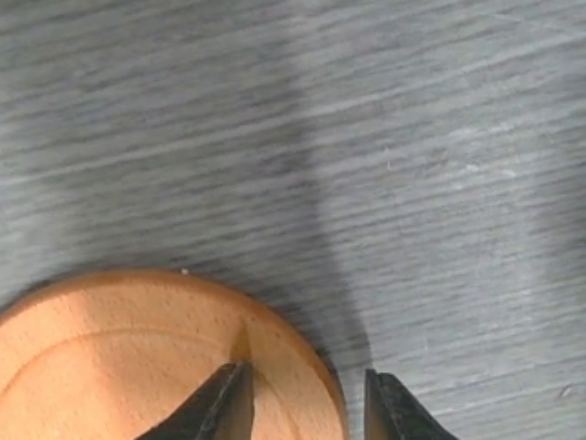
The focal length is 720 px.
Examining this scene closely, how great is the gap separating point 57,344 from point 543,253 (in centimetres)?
10.3

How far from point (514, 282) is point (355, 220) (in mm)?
37

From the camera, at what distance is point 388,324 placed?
0.152 metres

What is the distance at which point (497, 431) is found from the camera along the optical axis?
0.528ft

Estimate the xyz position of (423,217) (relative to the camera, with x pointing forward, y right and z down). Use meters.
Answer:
(0.145, 0.026, 0.000)

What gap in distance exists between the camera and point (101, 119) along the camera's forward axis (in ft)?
0.451

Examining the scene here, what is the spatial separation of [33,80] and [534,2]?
0.303 ft

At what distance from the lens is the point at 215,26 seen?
0.436ft

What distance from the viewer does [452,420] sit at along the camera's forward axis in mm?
160

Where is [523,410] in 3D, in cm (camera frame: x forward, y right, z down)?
(15.9, 5.3, 4.4)

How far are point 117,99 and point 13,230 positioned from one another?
3.4 centimetres

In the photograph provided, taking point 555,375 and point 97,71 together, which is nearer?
point 97,71

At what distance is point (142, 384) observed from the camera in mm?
149

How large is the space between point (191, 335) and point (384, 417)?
1.96 inches

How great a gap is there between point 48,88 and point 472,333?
9.9cm

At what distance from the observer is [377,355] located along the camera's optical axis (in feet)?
0.505

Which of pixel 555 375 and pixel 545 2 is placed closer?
pixel 545 2

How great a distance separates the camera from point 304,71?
0.445 feet

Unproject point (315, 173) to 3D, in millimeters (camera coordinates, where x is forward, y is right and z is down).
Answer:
(141, 5, -9)

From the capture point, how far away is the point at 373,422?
0.127 metres
